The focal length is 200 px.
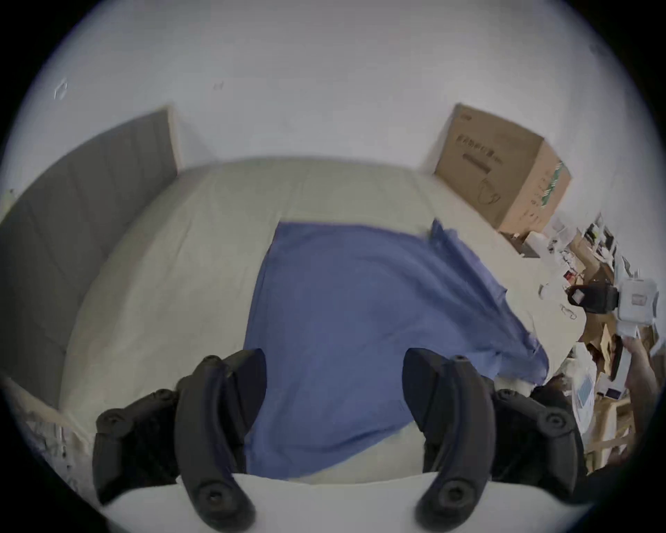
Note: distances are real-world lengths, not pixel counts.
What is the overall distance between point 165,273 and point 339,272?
1.271ft

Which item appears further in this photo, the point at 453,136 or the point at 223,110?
the point at 453,136

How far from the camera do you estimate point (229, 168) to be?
2.483 feet

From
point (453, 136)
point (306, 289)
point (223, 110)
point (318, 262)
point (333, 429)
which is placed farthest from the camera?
point (453, 136)

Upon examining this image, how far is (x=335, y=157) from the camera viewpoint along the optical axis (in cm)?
94.0

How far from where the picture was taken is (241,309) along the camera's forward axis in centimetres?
31.4

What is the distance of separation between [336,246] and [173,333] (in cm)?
37.9

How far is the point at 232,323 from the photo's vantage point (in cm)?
29.3

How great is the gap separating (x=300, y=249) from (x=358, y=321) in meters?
0.20

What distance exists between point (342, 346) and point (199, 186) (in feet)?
2.54

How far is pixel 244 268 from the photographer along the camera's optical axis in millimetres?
374

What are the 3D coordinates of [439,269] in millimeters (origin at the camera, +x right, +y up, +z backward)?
(257, -4, -433)

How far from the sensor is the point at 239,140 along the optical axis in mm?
772

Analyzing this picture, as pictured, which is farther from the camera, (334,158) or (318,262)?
(334,158)

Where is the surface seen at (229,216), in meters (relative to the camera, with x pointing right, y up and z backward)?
(-0.289, 0.141, -0.490)

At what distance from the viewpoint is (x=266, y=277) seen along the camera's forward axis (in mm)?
366

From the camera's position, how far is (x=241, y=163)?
811 millimetres

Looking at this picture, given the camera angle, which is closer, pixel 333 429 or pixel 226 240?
pixel 333 429

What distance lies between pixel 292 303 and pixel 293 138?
86.7 centimetres

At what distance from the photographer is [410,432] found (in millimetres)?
203

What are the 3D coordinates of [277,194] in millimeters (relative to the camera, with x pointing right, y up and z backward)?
(-180, 238, -596)

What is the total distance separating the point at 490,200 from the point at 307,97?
38.53 inches

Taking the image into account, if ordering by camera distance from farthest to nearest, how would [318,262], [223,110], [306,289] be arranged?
1. [223,110]
2. [318,262]
3. [306,289]
